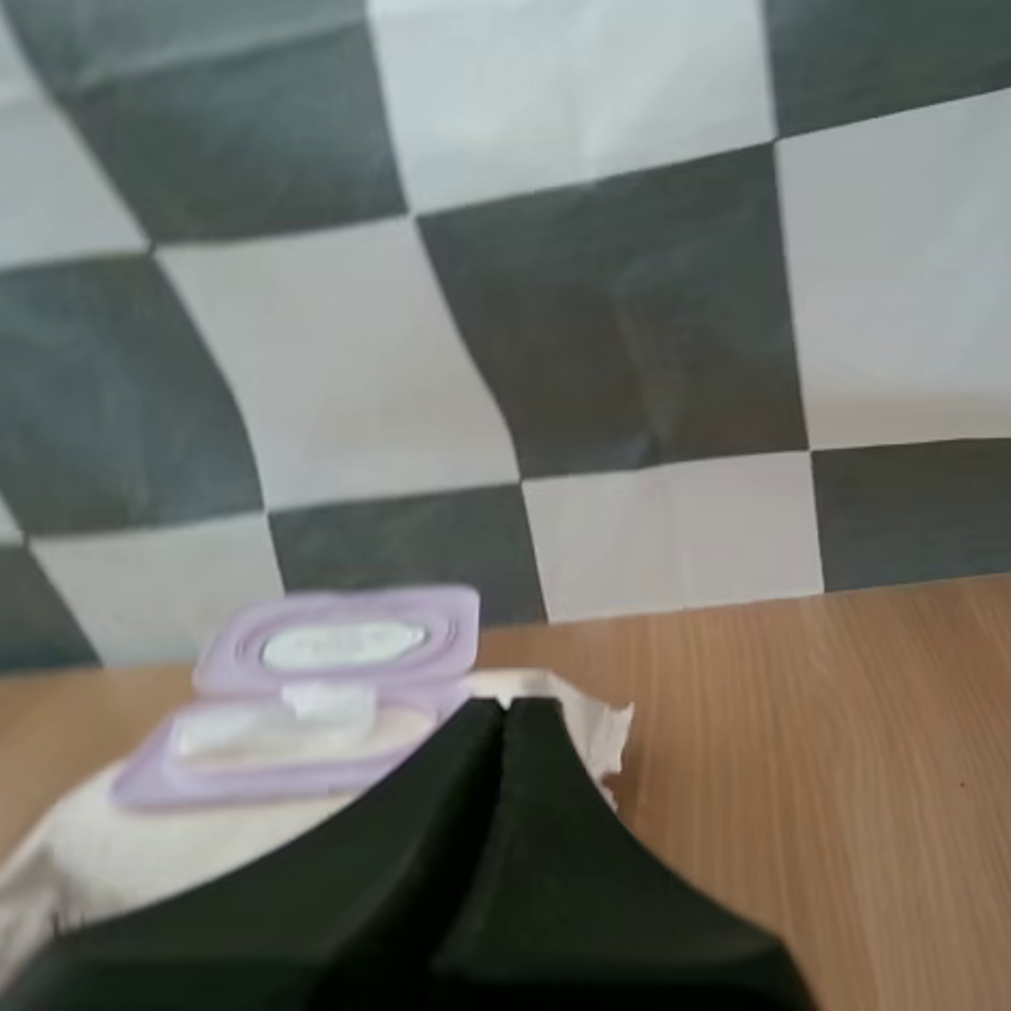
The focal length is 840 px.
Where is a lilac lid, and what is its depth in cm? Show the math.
Position in the image: (400, 636)
Endpoints: (211, 645), (477, 633)
Apparent size = √((477 − 211)² + (645 − 633)²) = 266 px
True size ≈ 10.9 cm
Depth = focal length × true size / apparent size = 840 × 10.9 / 266 = 34.4 cm
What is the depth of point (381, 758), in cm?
26.5
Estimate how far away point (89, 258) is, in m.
0.423
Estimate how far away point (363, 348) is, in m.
0.424
